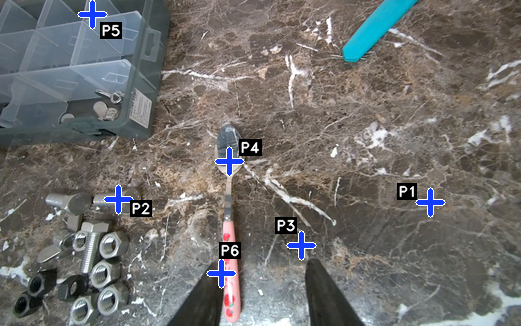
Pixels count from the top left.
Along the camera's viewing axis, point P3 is 19 cm out.
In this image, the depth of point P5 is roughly 25 cm.
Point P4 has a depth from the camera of 20 cm.
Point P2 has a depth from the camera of 21 cm.
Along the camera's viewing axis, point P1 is 18 cm out.
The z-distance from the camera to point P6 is 9 cm.
